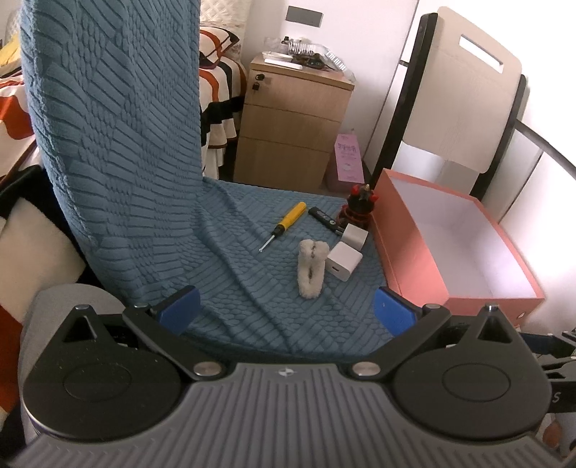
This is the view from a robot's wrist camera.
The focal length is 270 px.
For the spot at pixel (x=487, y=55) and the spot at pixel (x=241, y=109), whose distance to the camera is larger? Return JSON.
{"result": "spot at pixel (x=241, y=109)"}
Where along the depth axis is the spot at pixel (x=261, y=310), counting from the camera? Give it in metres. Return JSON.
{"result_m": 0.376}
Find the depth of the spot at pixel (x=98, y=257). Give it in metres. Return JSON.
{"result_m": 0.224}
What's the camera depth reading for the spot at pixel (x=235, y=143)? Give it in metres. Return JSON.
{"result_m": 1.200}
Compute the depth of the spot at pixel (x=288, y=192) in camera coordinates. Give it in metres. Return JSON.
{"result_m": 0.610}
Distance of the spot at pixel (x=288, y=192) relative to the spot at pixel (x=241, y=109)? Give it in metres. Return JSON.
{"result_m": 0.683}
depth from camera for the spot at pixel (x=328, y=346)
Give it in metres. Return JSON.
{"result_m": 0.347}
